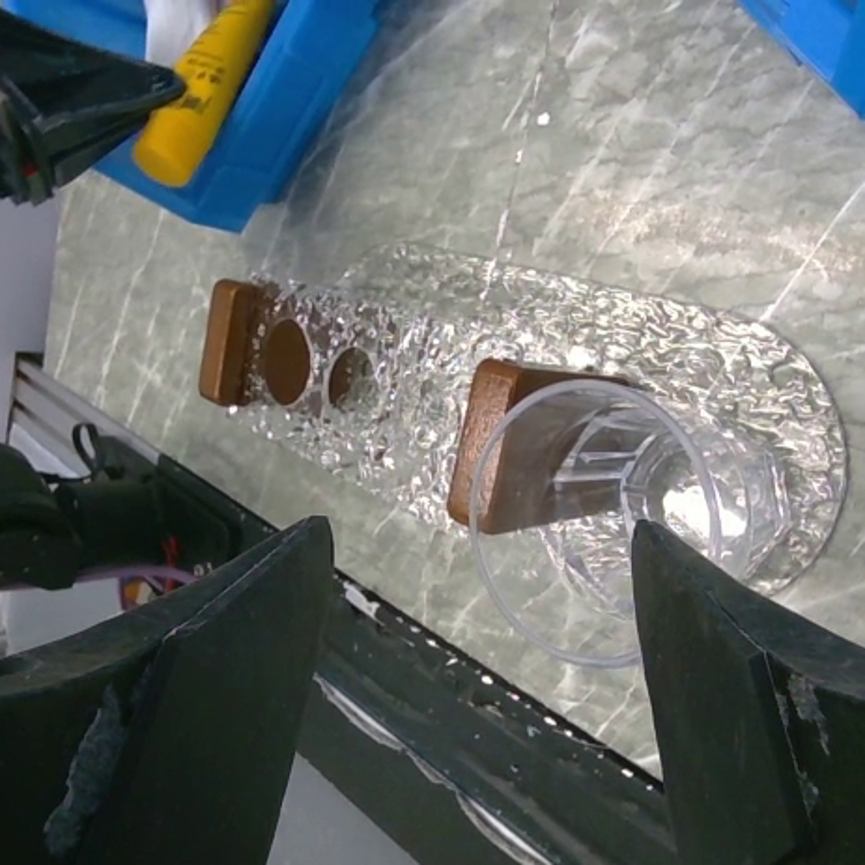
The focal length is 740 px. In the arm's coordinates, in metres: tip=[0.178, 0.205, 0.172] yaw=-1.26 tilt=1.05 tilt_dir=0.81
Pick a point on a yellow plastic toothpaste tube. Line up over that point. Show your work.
Yellow plastic toothpaste tube: pixel (174, 144)
Spot straight below the gripper: (763, 492)
Error right in the image ≈ -0.259 m
Error up in the image ≈ 0.165 m
Image right, in the arm's axes = (cos(yaw), sin(yaw)) = (cos(-1.26), sin(-1.26)) = (0.306, -0.952)
Image up, in the arm's axes = (-sin(yaw), cos(yaw)) = (0.952, 0.306)
Move = error right · image right + error up · image up = -0.259 · (0.306, -0.952) + 0.165 · (0.952, 0.306) = (0.078, 0.297) m
New position = tip + move = (0.178, 0.205) + (0.078, 0.297) = (0.256, 0.502) m
Length of the move = √(0.078² + 0.297²) = 0.307 m
Lined up before moving (within 0.02 m)? 0.307 ≥ 0.02, so no
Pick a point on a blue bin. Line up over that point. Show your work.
Blue bin: pixel (318, 38)
Spot straight below the gripper: (763, 492)
Error right in the image ≈ -0.203 m
Error up in the image ≈ 0.218 m
Image right, in the arm's axes = (cos(yaw), sin(yaw)) = (cos(-1.26), sin(-1.26)) = (0.306, -0.952)
Image up, in the arm's axes = (-sin(yaw), cos(yaw)) = (0.952, 0.306)
Move = error right · image right + error up · image up = -0.203 · (0.306, -0.952) + 0.218 · (0.952, 0.306) = (0.145, 0.260) m
New position = tip + move = (0.178, 0.205) + (0.145, 0.260) = (0.323, 0.465) m
Length of the move = √(0.145² + 0.260²) = 0.298 m
Lined up before moving (within 0.02 m)? 0.298 ≥ 0.02, so no
